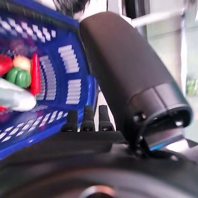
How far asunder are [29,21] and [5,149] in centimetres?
26.6

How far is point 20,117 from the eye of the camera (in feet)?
1.242

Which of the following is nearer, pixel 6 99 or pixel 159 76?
pixel 159 76

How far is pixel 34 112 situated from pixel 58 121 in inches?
4.95

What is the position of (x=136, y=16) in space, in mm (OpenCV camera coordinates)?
(415, -905, 1357)

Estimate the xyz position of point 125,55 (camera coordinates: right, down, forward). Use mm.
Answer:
(13, -22, 62)

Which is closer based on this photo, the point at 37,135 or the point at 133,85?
the point at 133,85

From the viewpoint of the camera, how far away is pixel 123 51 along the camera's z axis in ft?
0.206

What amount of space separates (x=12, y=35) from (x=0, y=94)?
0.519 ft

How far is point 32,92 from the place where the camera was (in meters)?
0.477

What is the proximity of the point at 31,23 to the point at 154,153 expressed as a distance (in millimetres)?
347

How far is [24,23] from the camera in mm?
280

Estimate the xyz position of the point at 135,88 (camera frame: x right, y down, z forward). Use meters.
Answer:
(0.016, -0.005, 0.054)

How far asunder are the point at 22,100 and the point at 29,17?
9.36 inches

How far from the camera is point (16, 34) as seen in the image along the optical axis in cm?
32.7

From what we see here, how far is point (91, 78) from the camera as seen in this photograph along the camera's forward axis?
40.6cm

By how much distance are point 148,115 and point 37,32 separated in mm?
381

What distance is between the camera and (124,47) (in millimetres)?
64

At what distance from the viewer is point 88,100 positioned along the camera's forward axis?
16.08 inches

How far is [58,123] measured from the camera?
0.326m
